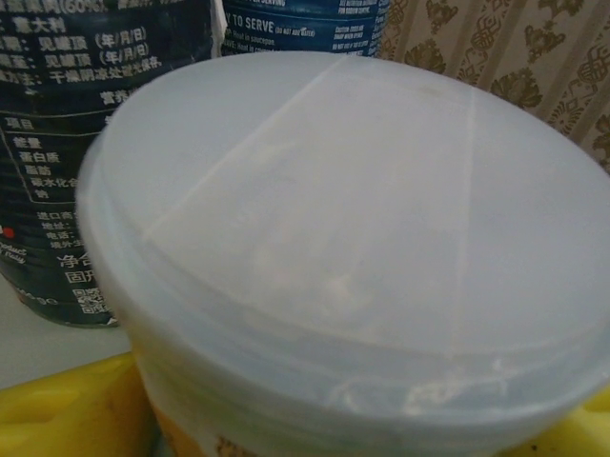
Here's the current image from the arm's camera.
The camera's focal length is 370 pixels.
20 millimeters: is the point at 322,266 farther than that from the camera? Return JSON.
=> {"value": true}
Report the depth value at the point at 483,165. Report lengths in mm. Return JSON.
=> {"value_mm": 56}
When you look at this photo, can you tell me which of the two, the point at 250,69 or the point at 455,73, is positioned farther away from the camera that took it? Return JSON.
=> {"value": "point at 455,73"}
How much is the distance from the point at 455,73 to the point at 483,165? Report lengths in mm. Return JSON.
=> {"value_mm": 579}
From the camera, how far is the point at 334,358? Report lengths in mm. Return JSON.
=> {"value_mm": 36}
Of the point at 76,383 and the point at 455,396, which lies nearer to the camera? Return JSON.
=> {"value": "point at 455,396"}
